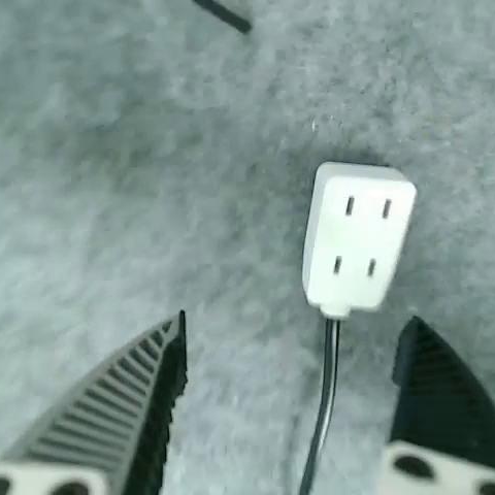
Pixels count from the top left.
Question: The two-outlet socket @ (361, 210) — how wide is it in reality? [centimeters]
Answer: 3.1

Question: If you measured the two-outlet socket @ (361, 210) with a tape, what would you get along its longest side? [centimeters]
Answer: 5.2

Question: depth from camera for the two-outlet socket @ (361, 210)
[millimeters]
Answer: 147

